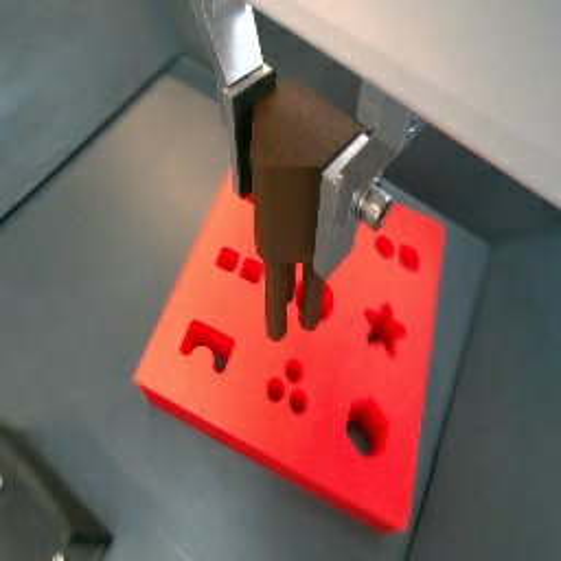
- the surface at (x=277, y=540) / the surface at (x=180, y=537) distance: 80 millimetres
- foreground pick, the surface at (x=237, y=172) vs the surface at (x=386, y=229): the surface at (x=237, y=172)
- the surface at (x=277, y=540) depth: 284 millimetres
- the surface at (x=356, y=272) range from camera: 331 millimetres
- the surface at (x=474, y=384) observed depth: 327 millimetres
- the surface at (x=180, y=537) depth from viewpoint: 281 millimetres
